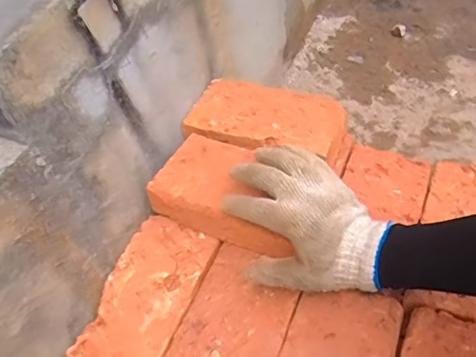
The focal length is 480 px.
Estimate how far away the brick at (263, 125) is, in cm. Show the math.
Edge pixels: (195, 104), (345, 134)
True size ≈ 20.1 cm
Apparent size = sqrt((345 - 195)^2 + (134 - 104)^2) = 153 px
Depth = focal length * true size / apparent size = 480 * 20.1 / 153 = 63.1 cm
